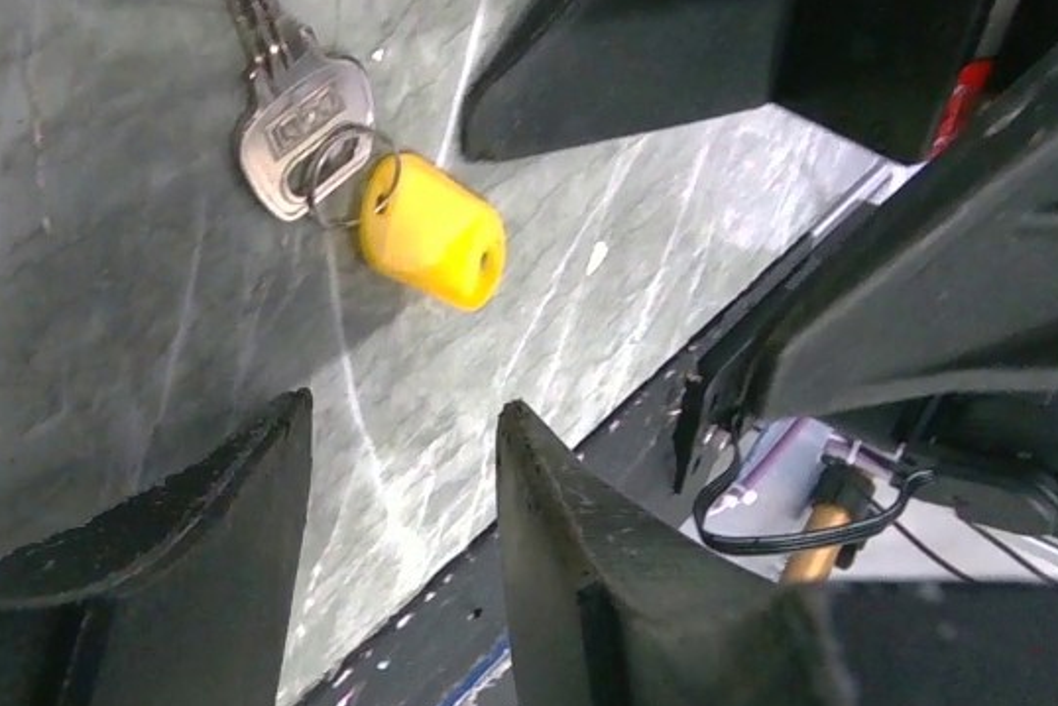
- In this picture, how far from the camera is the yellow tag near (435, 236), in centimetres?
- about 15.5 centimetres
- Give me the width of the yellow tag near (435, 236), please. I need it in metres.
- about 0.021 metres
